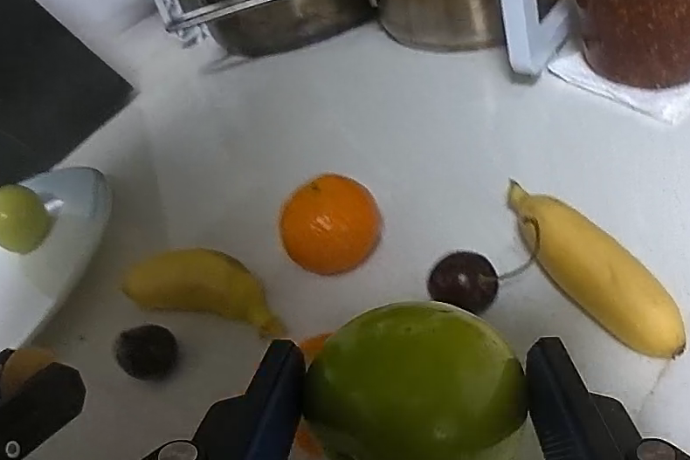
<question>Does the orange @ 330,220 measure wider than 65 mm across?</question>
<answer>no</answer>
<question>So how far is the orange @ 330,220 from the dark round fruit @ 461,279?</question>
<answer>65 mm</answer>
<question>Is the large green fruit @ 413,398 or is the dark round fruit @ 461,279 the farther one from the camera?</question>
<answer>the dark round fruit</answer>
